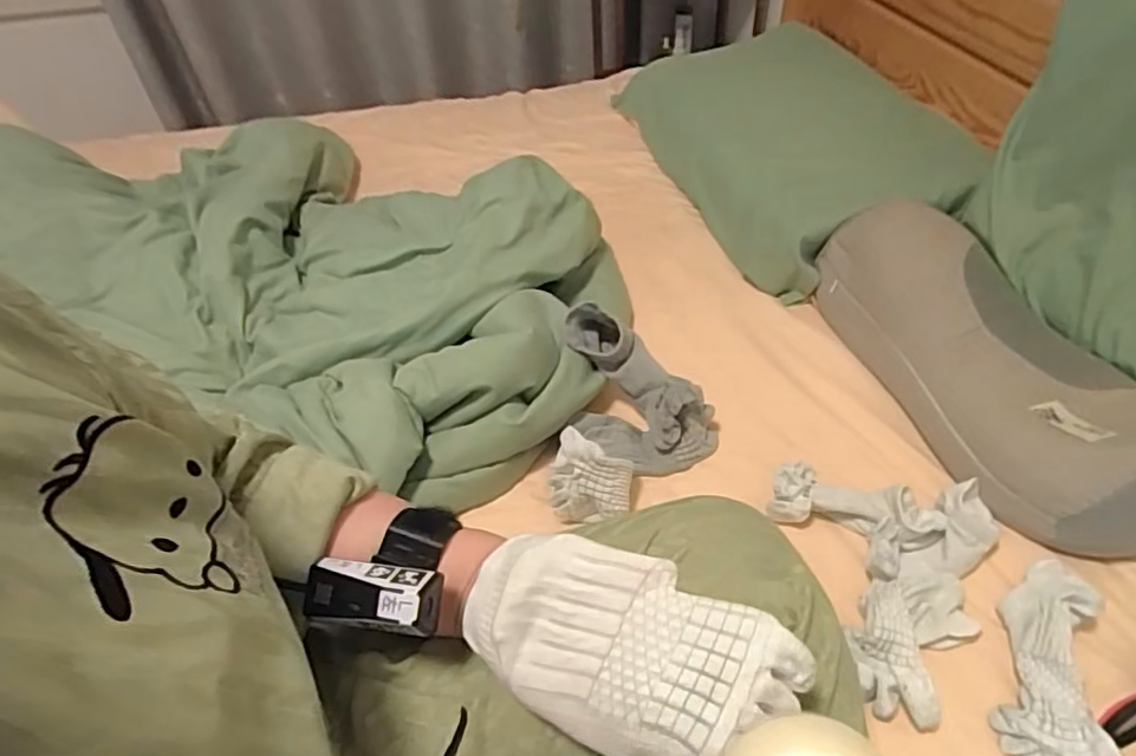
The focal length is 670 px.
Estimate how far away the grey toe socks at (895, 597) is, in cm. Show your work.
Edge pixels: (885, 488), (885, 721)
Physical size ≈ 20.3 cm
Size in the image = 721 − 488 = 233 px
Distance = focal length × physical size ÷ size in the image = 670 × 20.3 ÷ 233 = 58.4 cm
